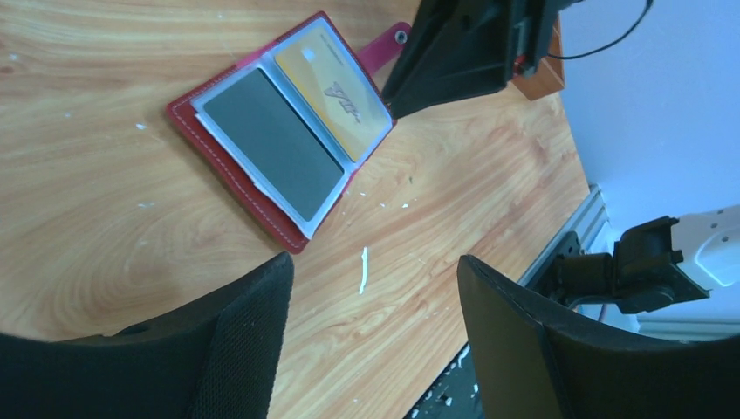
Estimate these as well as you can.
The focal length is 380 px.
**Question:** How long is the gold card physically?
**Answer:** approx. 8.8 centimetres

